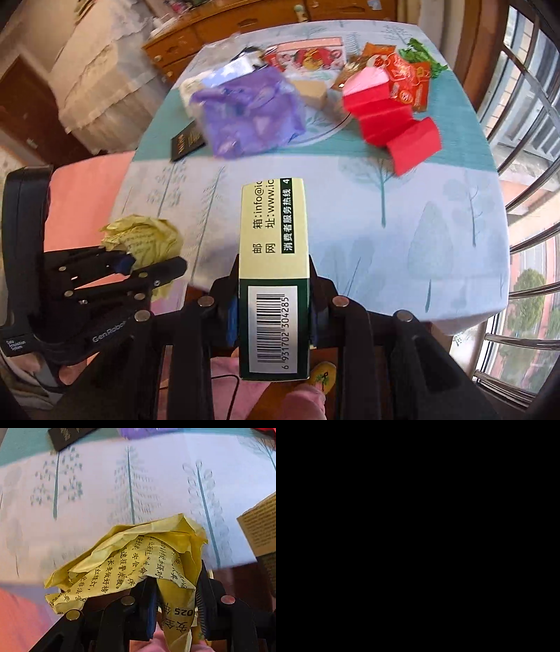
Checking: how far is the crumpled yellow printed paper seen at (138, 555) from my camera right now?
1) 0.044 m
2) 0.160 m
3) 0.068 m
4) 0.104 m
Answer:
4)
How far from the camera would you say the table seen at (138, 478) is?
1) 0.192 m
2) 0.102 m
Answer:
1)
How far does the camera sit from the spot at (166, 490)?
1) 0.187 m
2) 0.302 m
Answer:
1)
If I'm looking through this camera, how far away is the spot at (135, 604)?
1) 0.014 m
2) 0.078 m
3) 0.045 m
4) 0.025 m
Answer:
2)
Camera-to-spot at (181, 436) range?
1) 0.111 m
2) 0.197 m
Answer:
2)
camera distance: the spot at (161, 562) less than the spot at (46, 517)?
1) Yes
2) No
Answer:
1)
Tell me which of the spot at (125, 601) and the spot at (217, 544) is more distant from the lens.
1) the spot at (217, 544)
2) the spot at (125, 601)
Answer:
1)
